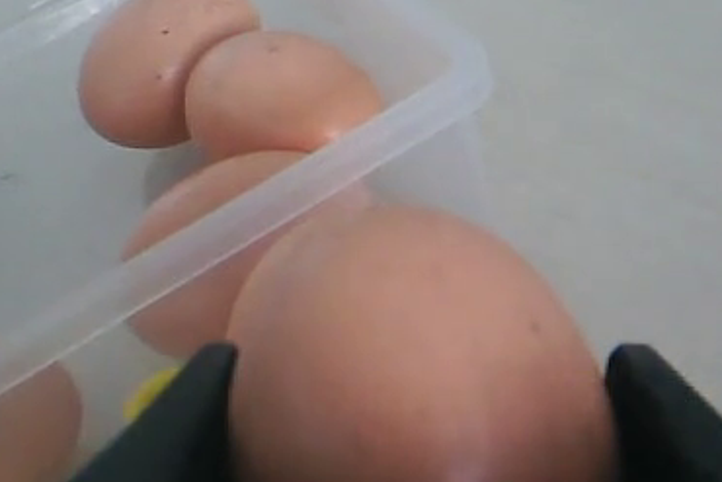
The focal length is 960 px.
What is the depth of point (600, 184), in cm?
24.9
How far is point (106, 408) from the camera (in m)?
0.193
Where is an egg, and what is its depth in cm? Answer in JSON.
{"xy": [424, 443], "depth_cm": 8.7}
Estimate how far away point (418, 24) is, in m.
0.207
